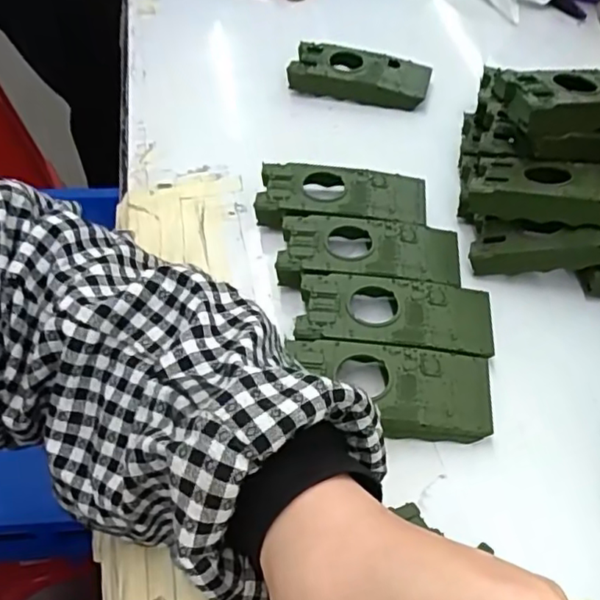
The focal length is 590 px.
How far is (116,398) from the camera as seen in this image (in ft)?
0.764

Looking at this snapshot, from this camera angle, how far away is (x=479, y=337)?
307mm

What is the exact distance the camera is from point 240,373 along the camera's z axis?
0.192 m

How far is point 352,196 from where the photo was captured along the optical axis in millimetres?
381

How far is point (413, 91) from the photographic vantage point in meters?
0.468

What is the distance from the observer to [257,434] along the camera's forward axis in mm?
177

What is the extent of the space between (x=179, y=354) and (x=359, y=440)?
74 mm

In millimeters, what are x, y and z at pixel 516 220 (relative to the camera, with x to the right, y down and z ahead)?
(124, -44, 338)

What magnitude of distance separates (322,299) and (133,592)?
16.9 centimetres

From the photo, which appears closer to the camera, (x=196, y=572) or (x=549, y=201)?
(x=196, y=572)

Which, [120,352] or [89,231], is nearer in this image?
[120,352]

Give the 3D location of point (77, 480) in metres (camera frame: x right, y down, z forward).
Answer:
(-0.088, 0.072, 0.236)

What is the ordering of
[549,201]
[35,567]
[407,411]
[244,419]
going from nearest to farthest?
[244,419] < [407,411] < [549,201] < [35,567]

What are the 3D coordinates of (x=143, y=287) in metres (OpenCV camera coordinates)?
(-0.061, -0.003, 0.246)

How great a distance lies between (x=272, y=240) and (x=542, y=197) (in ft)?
0.531

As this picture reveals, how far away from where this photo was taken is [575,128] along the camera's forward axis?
1.123 ft

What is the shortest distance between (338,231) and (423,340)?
3.82 inches

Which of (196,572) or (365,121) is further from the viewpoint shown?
(365,121)

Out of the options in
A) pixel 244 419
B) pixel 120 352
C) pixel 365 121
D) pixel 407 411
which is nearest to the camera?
pixel 244 419

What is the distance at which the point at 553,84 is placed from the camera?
1.156 feet

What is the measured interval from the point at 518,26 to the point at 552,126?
26.0 centimetres

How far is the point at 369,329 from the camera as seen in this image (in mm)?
309

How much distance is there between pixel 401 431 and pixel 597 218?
0.523ft
